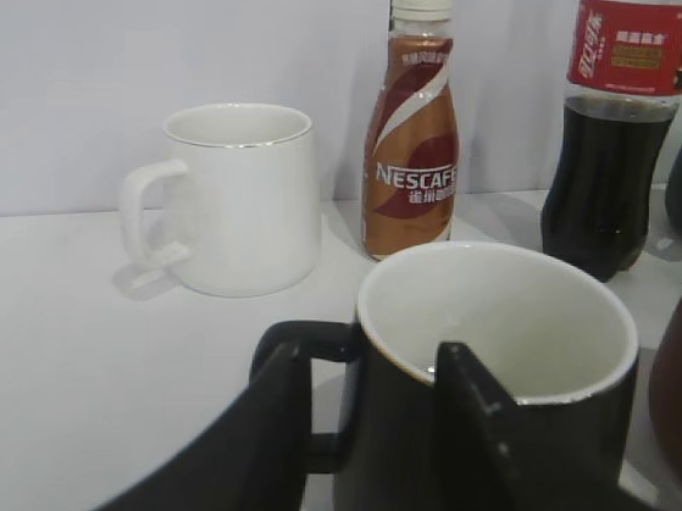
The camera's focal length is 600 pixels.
### Estimate depth: the surface at column 450, row 245. In centimeters, please.
21.0 cm, roughly.

### Which is nearer to the camera, would you say: the cup at column 505, row 312 or the surface at column 393, row 96?
The cup at column 505, row 312 is closest.

### how far apart the surface at column 372, row 371 and the cup at column 505, row 312
In centimeters, please.
7.1 cm

### If I drew a straight line from the surface at column 99, row 88 to the surface at column 197, row 157, how long would it be, in centimeters?
Roughly 14.0 cm in a straight line.

### Work out whether the surface at column 197, row 157 or the surface at column 372, row 371 is the more distant one.
The surface at column 197, row 157 is more distant.

### Find the distance between the surface at column 138, row 15 and the camera. In centimeters, please.
Roughly 37.5 cm from the viewpoint.

### Is the surface at column 99, row 88 further back in the scene than the surface at column 206, row 290? True or false?
True

